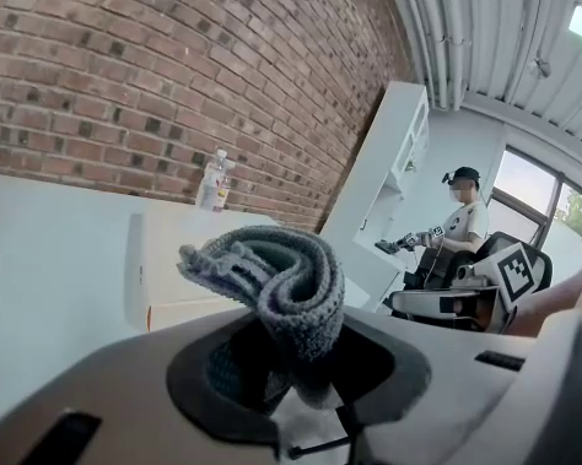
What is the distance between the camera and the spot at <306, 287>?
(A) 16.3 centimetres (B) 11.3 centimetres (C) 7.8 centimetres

C

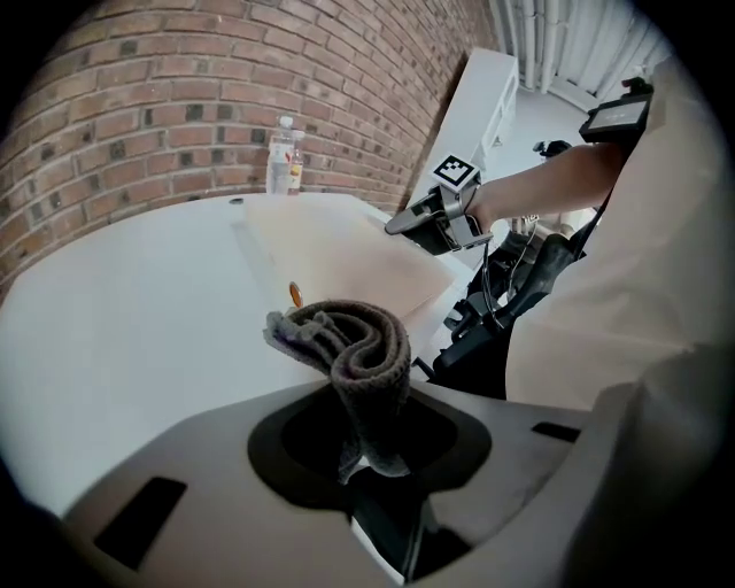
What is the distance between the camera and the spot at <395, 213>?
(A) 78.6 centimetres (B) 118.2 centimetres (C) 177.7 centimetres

B

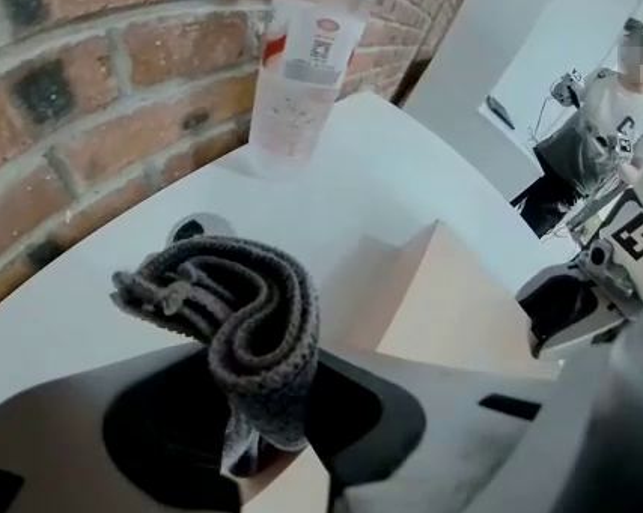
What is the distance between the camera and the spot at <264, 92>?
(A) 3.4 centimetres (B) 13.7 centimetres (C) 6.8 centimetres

B

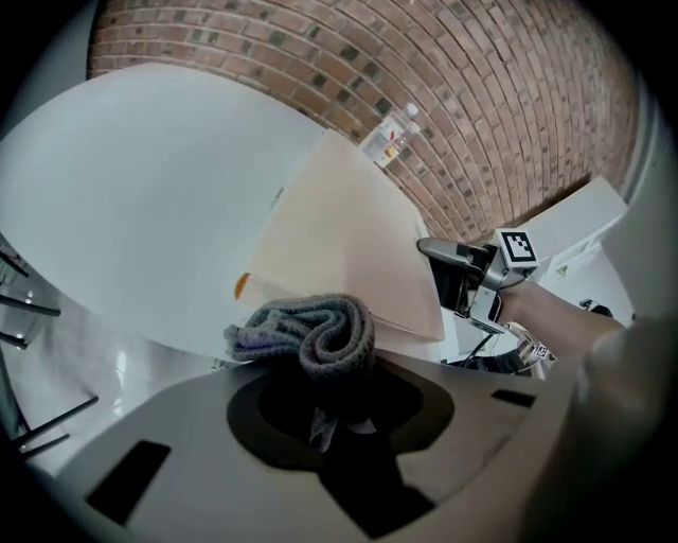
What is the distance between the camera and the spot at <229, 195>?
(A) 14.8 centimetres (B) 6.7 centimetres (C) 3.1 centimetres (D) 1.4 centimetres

A

